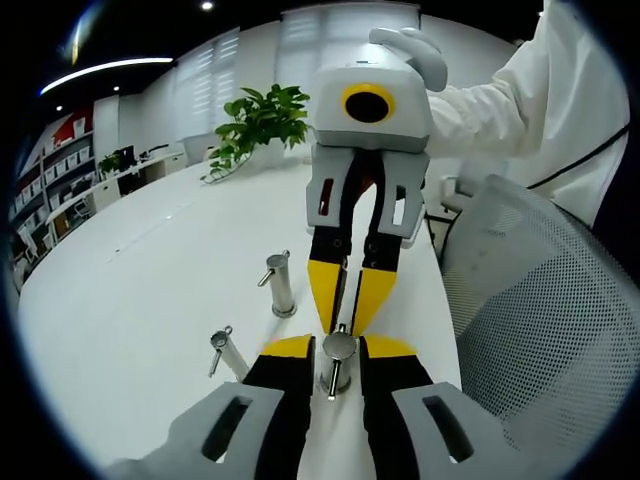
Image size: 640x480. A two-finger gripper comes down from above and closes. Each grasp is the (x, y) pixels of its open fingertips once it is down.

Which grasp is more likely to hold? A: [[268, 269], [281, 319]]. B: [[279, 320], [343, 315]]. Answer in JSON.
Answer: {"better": "A", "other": "misses"}

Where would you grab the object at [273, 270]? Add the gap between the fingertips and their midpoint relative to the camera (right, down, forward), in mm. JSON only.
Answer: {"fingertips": [[259, 291], [298, 287]], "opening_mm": 38, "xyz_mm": [-51, 42, 192]}

